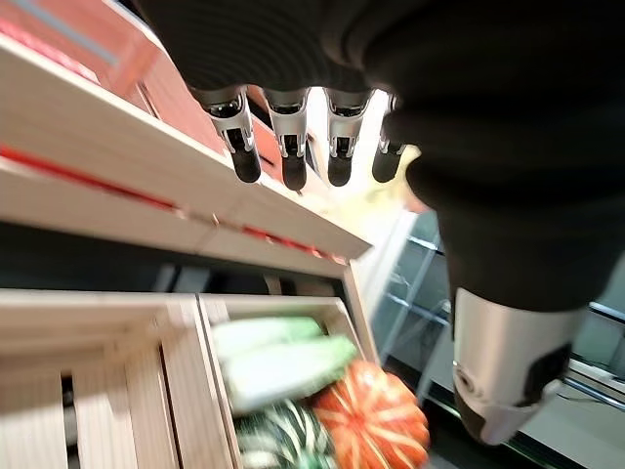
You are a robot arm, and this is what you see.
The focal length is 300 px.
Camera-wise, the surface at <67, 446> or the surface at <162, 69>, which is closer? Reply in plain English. Comparing how far the surface at <67, 446> and the surface at <162, 69> are from the camera, the nearer is the surface at <67, 446>.
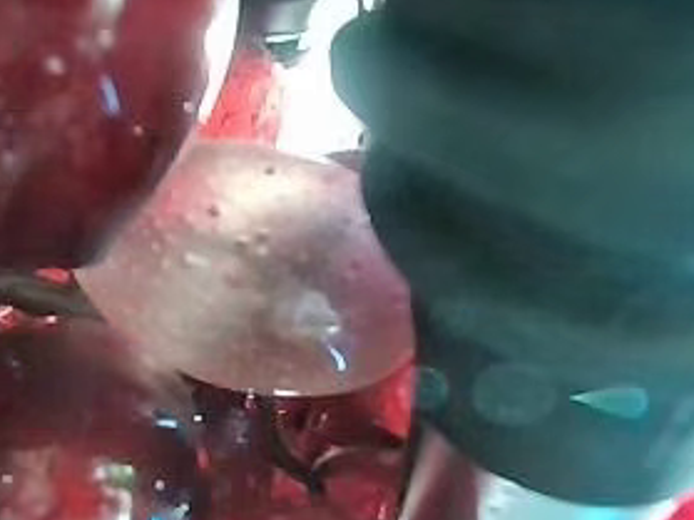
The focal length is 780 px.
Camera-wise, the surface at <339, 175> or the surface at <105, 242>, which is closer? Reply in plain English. Comparing how far the surface at <339, 175> and the surface at <105, 242> are from the camera, the nearer is the surface at <105, 242>.
